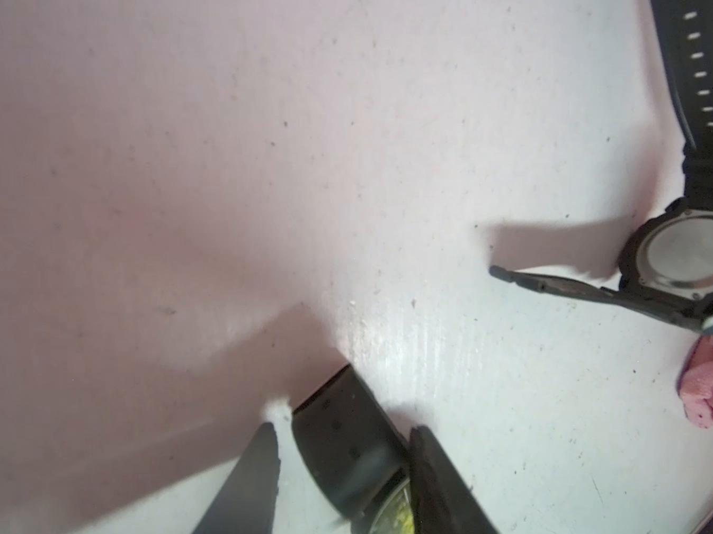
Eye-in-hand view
The axial distance from the jaws to the black watch at (x=711, y=261) is 57 millimetres.
The in-plane displacement between the gripper axis and the black watch at (x=711, y=261) amounts to 143 millimetres right and 21 millimetres up.
